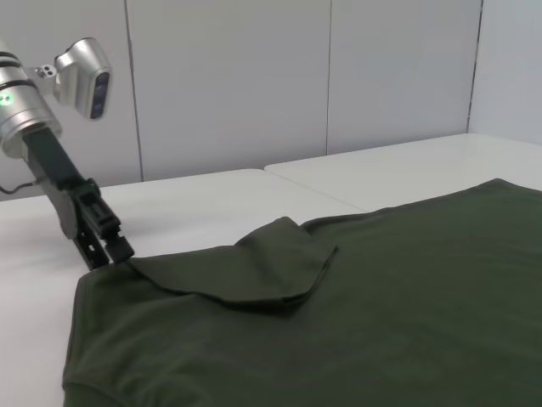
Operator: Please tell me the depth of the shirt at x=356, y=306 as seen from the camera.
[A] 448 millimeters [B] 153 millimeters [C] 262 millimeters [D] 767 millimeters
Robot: [A] 448 millimeters
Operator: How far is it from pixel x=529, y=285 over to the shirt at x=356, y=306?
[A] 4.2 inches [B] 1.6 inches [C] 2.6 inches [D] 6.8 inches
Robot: [D] 6.8 inches
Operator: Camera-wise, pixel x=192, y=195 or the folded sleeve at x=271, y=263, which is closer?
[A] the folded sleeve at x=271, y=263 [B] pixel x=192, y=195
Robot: [A] the folded sleeve at x=271, y=263
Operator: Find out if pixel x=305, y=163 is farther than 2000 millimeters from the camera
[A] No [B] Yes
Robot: [A] No
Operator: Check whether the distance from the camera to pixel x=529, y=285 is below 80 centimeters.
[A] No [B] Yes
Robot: [B] Yes
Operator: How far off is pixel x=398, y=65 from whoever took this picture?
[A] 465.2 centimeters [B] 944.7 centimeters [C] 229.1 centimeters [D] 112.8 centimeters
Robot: [D] 112.8 centimeters
